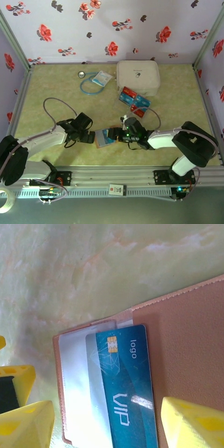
Q1. Length of the straight line joining the card holder at column 196, row 345 and the blue credit card at column 128, row 383? Tell me briefly.
A1. That's roughly 51 mm.

Q2. Estimate the camera's range to the card holder at column 196, row 345. Tell me briefly.
A2. The card holder at column 196, row 345 sits about 102 mm away.

Q3. Are the camera and the blue credit card at column 128, row 383 separated by more than 80 mm? Reply YES or NO.
A3. YES.

Q4. Am I right that point column 86, row 407 is closer to the camera than point column 160, row 264, or not? Reply YES or NO.
A4. NO.

Q5. Estimate how far from the lens point column 59, row 423 is. Tell me briefly.
A5. Somewhere near 189 mm.

Q6. whats closer to the camera point column 65, row 355 or point column 90, row 403
Tell me briefly.
A6. Should be point column 90, row 403.

